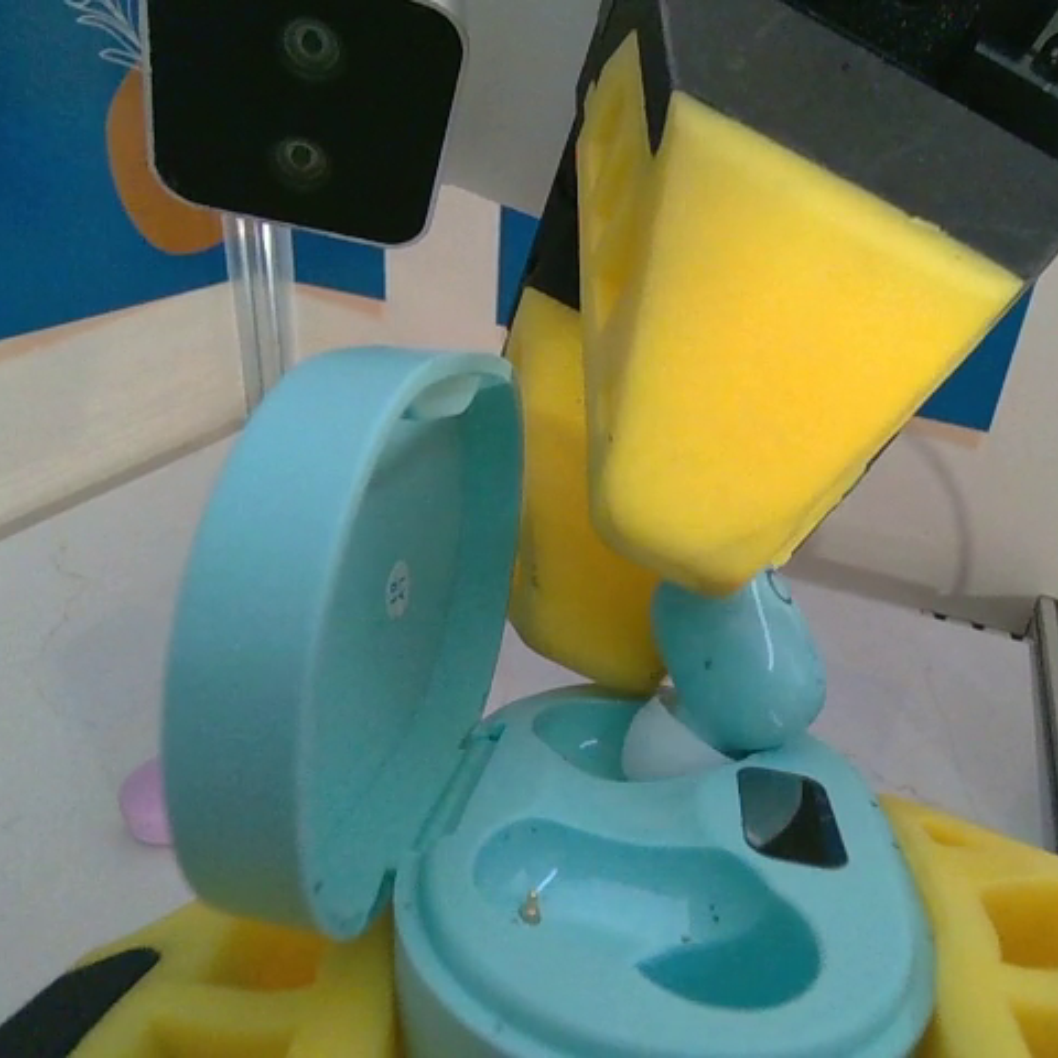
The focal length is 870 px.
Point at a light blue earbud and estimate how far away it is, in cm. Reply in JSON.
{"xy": [743, 662], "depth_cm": 7.8}
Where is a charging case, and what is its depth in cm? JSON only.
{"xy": [673, 937], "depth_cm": 6.4}
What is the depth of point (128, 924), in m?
0.365
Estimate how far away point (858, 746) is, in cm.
51.7
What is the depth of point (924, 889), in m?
0.068
